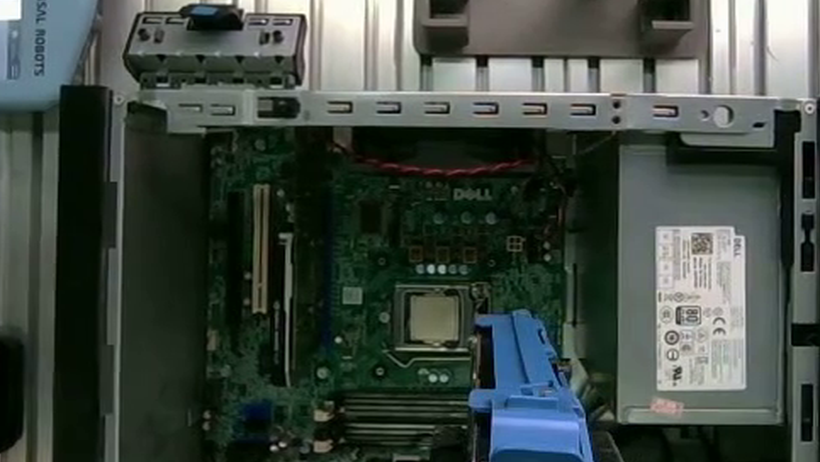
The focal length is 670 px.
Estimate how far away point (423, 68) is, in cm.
47.6
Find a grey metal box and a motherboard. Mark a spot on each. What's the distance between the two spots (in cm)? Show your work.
Grey metal box: pixel (696, 286), depth ≈ 31.8 cm
Motherboard: pixel (401, 267), depth ≈ 45.6 cm
Gap across the image ≈ 15.7 cm
Depth gap = 45.6 - 31.8 = 13.8 cm
Distance = √(gap across the image² + depth gap²) = √(15.7² + 13.8²) = 20.9 cm
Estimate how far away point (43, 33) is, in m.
0.43
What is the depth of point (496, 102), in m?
0.30
